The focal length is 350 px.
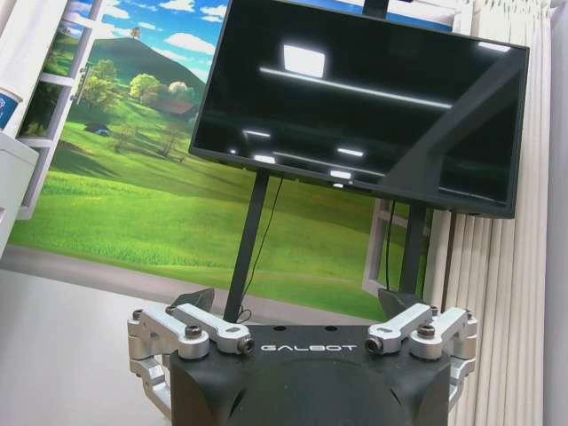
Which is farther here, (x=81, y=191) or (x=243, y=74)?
(x=81, y=191)

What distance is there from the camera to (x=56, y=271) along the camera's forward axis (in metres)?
1.162

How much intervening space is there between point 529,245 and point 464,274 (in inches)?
9.71

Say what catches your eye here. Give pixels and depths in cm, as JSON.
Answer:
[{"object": "TV", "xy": [355, 106], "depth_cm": 104.5}]

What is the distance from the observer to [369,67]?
42.11 inches

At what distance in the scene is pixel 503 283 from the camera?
108.3 cm

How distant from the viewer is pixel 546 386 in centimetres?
105.3

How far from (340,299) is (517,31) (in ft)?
3.909

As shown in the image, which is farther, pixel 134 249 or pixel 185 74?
pixel 185 74

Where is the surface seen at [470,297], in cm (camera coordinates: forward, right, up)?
(106.8, 59.2, -25.0)

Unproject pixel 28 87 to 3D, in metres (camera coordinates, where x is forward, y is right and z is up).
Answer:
(1.196, -0.871, 0.451)

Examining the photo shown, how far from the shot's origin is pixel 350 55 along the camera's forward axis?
1.075m

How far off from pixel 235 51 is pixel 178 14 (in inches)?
19.07

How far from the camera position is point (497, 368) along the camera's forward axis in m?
1.029

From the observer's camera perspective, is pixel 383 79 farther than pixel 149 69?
No

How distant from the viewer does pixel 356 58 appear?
3.524 ft

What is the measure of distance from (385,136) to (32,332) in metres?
1.283

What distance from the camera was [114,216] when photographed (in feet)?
3.951
